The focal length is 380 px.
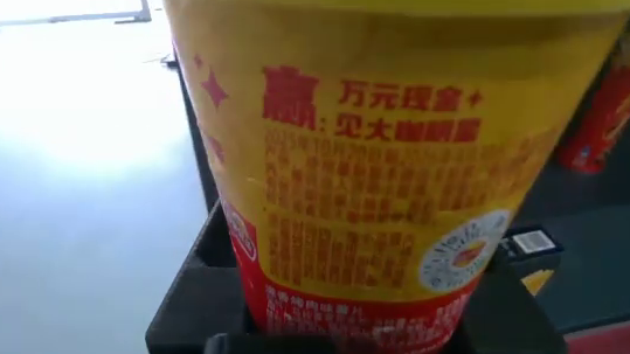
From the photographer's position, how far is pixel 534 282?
354 millimetres

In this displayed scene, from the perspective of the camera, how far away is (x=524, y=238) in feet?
1.127

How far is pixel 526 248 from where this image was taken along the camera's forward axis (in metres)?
0.334

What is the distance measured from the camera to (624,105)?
1.567ft

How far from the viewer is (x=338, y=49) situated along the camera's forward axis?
0.124 ft
